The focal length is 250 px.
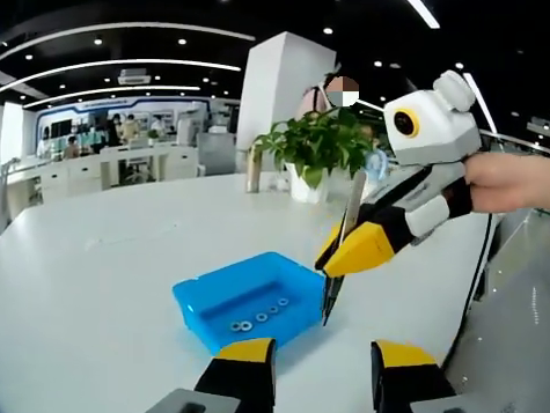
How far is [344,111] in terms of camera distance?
0.747 metres

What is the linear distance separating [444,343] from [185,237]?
52.8 cm

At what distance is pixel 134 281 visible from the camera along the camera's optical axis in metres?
0.353

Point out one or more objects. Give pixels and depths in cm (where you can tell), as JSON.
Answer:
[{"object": "blue container", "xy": [191, 309]}, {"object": "tweezers", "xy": [332, 293], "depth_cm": 17.4}]

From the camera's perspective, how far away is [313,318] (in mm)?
278

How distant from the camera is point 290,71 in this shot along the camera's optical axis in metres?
2.797

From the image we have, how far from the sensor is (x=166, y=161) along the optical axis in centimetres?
260.4

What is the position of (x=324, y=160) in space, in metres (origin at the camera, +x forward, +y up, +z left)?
(0.738, 0.145, -0.151)

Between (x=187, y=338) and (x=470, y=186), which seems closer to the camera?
(x=470, y=186)

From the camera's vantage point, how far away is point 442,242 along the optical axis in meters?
0.555

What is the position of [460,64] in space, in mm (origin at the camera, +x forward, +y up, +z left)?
(2364, 2210, -2539)

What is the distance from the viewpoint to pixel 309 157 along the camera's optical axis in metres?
0.749

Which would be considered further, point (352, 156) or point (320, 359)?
point (352, 156)

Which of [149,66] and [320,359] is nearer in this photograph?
[320,359]

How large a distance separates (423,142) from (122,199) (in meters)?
0.928

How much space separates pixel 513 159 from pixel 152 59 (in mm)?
5250

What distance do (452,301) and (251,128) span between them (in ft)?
10.761

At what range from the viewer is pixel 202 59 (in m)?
3.977
